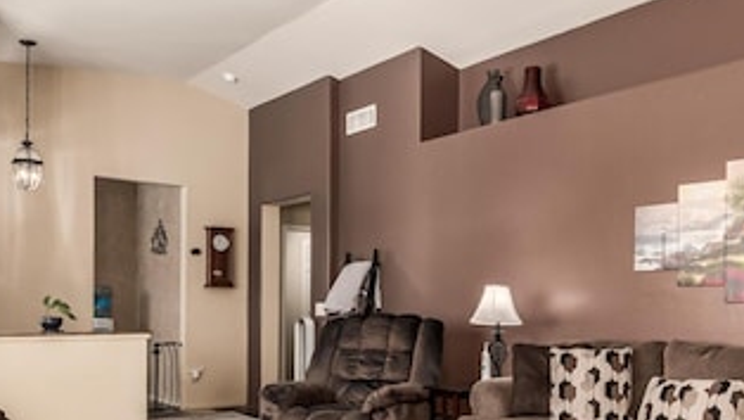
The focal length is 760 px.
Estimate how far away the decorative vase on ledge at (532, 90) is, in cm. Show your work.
Edges: (532, 65), (532, 113)
Real size ≈ 34.4 cm
Apparent size = 113 - 65 = 48 px
Distance = focal length × real size / apparent size = 760 × 34.4 / 48 = 544.7 cm
